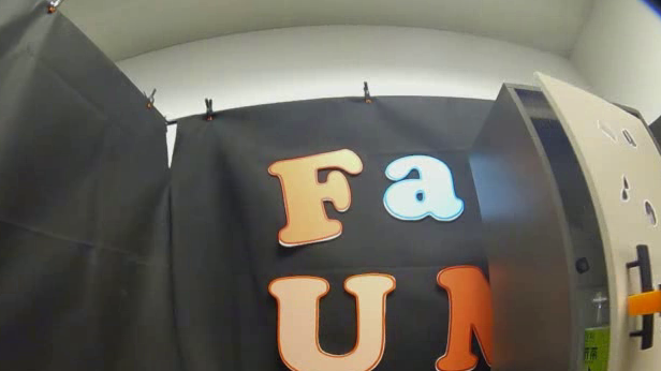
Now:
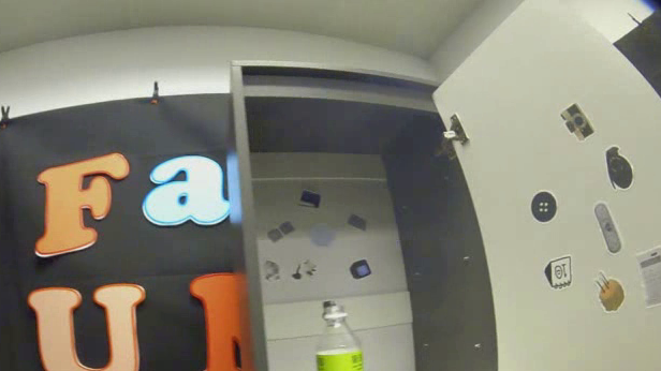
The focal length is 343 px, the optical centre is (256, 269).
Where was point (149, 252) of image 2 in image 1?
[393, 244]
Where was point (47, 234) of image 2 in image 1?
[290, 224]
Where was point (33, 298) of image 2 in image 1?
[275, 286]
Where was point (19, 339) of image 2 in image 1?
[248, 327]
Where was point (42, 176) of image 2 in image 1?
[273, 168]
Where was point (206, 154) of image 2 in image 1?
[433, 154]
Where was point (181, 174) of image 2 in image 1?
[414, 172]
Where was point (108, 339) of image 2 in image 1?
[356, 326]
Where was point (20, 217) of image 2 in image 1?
[252, 207]
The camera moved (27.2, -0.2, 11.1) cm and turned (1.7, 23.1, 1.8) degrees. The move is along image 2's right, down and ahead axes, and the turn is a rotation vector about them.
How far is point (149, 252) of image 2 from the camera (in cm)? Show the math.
Same point in image 1: (393, 244)
Lens distortion: too large to triangulate
Estimated depth: about 83.8 cm
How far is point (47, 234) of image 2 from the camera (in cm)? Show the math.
Same point in image 1: (290, 224)
Lens distortion: too large to triangulate
Estimated depth: about 82.1 cm
